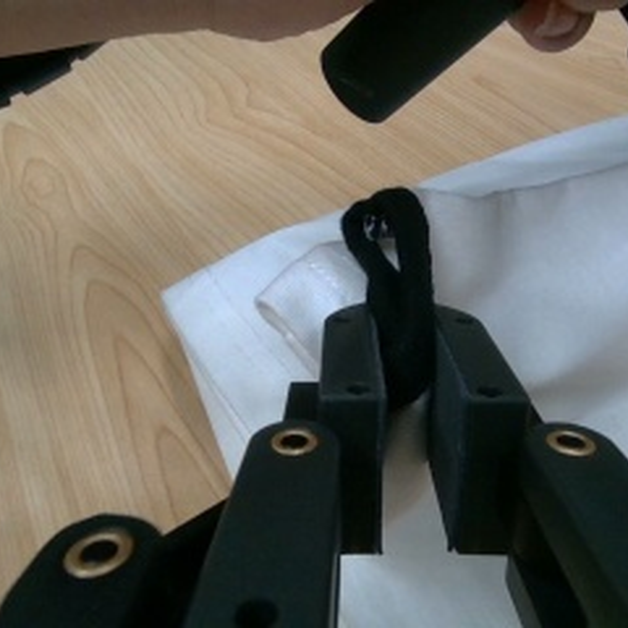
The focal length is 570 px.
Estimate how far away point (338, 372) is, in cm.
8.0
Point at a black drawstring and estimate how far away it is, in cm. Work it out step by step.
Position in the image: (409, 291)
Endpoints: (368, 305), (433, 287)
Size in pixels = √((433 − 368)² + (305 − 287)²) = 67 px
Physical size ≈ 1.2 cm
Distance from the camera = focal length × physical size / size in pixels = 570 × 1.2 / 67 = 10.2 cm
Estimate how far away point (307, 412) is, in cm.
8.3
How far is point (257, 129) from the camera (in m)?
0.308
